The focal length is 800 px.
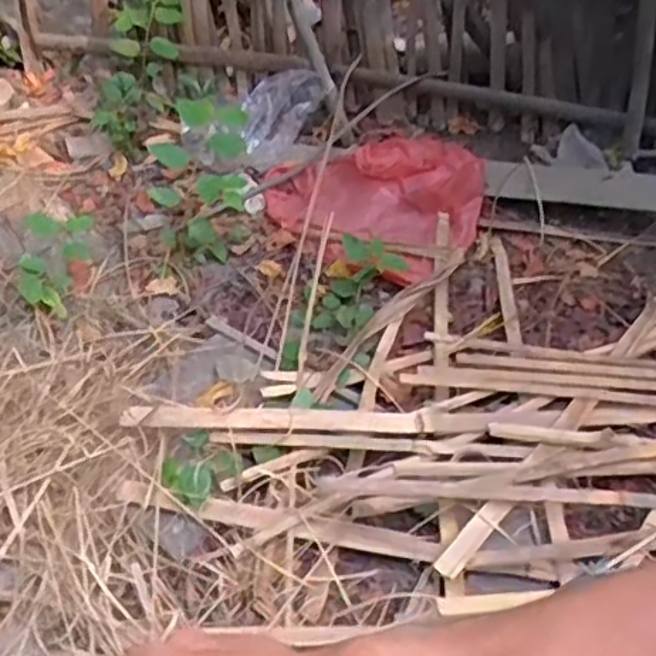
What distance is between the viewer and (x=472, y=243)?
1.370m

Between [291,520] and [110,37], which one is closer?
[291,520]

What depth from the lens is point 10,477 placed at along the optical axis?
948 millimetres

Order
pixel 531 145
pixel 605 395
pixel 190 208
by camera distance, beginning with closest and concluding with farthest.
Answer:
pixel 605 395 < pixel 190 208 < pixel 531 145

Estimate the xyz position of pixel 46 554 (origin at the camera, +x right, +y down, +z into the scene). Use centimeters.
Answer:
(-30.8, 24.7, 88.4)

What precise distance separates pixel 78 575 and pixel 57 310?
1.507 ft

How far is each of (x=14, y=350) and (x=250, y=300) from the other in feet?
1.159

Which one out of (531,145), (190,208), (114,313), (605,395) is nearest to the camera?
(605,395)

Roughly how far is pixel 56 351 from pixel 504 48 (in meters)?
0.954

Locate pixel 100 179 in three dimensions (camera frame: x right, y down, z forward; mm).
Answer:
(-427, -278, 1496)

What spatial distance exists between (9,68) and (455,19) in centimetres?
94.4

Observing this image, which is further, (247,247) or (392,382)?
(247,247)

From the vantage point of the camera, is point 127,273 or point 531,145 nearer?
point 127,273

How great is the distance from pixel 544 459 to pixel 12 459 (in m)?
0.646

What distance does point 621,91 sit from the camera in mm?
1386

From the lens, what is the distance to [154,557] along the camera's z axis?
92.6cm

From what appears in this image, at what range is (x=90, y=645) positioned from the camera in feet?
2.725

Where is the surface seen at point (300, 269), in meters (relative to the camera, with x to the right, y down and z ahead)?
(-0.045, -0.097, 1.309)

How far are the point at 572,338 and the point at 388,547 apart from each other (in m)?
0.486

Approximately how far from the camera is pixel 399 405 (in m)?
1.123

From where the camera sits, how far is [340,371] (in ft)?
3.648

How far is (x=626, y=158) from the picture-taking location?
1.430 metres

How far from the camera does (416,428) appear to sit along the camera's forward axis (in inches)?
40.20
